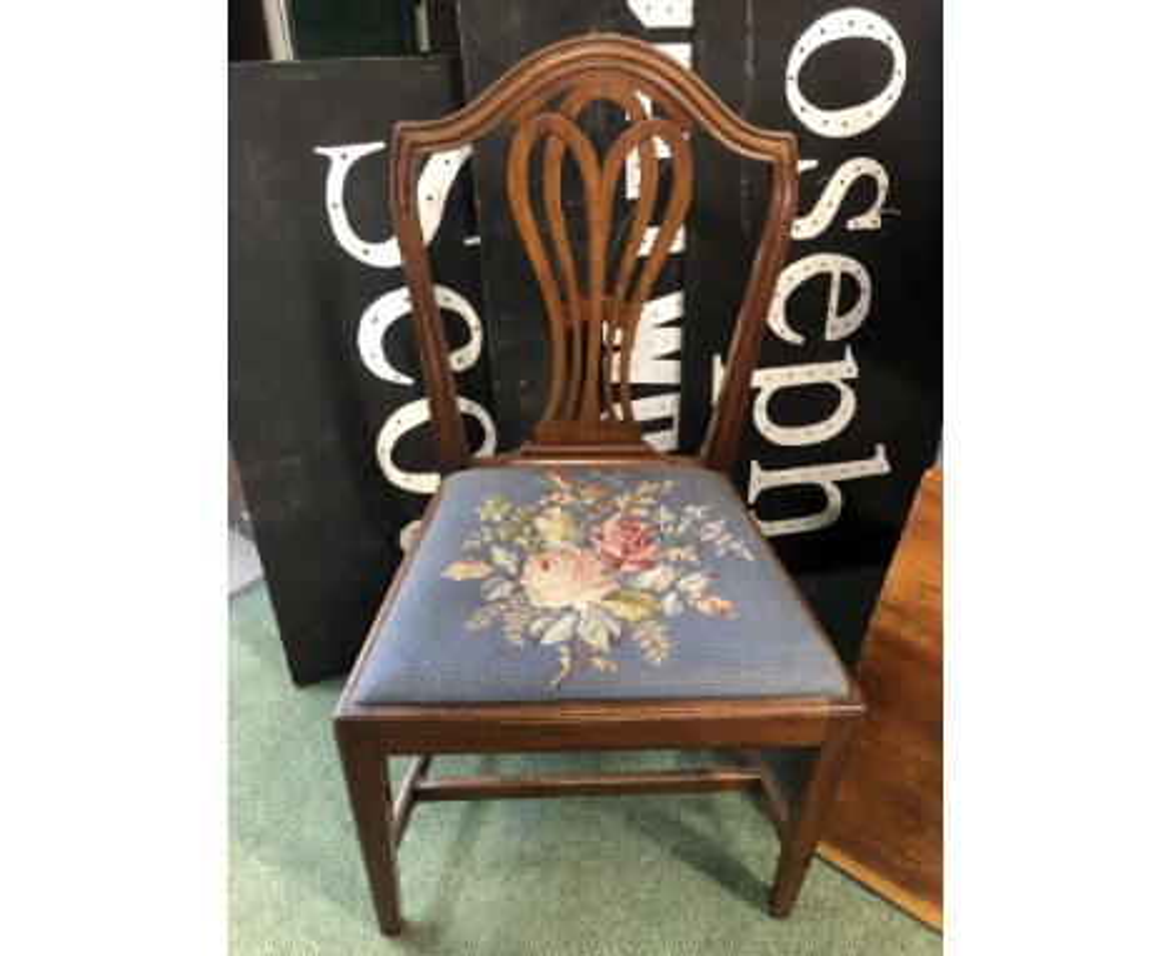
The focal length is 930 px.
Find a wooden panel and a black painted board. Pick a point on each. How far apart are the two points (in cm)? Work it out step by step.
Wooden panel: pixel (899, 729), depth ~ 111.9 cm
Black painted board: pixel (334, 339), depth ~ 126.2 cm
Gap across the image ~ 86.9 cm
Depth gap = 126.2 - 111.9 = 14.3 cm
Distance = sqrt(gap across the image**2 + depth gap**2) = sqrt(86.9**2 + 14.3**2) = 88.1 cm
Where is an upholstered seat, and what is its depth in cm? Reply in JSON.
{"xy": [596, 596], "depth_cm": 97.4}
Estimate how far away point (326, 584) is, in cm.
143.5
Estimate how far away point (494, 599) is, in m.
0.965
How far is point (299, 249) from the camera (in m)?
1.195
